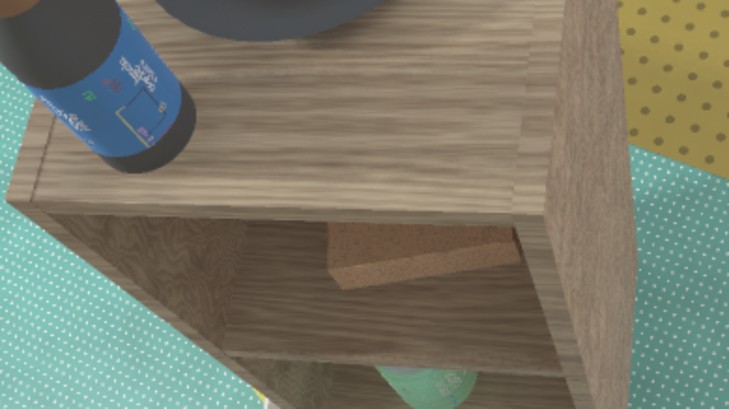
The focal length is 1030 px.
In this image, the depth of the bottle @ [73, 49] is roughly 15.0 inches.
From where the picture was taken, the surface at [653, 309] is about 39.2 inches away.
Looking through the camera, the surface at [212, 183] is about 17.2 inches away.
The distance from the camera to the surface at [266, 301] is 25.1 inches.
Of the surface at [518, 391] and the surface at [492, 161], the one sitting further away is the surface at [518, 391].
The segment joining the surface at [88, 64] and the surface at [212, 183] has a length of 2.9 inches.
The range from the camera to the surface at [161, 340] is 44.6 inches.
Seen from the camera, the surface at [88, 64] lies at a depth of 15.2 inches.
